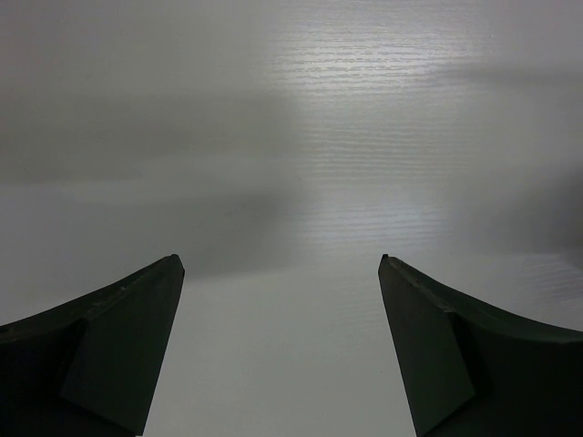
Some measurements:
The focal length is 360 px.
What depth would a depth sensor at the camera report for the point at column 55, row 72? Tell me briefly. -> Close to 156 mm.
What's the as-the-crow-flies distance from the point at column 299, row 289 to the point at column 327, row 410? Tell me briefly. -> ~123 mm
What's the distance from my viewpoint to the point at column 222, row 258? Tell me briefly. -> Close to 209 mm.
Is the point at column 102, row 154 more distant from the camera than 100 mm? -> Yes.
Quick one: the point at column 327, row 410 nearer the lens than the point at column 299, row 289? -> No.
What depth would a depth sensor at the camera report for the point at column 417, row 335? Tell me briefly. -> It's about 104 mm away.
